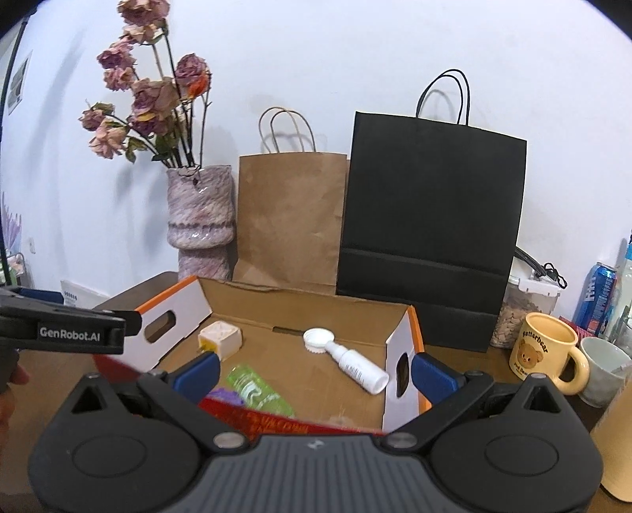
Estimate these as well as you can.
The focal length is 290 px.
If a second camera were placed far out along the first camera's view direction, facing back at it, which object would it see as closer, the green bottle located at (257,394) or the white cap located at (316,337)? the white cap
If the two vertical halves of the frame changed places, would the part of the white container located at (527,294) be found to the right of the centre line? no
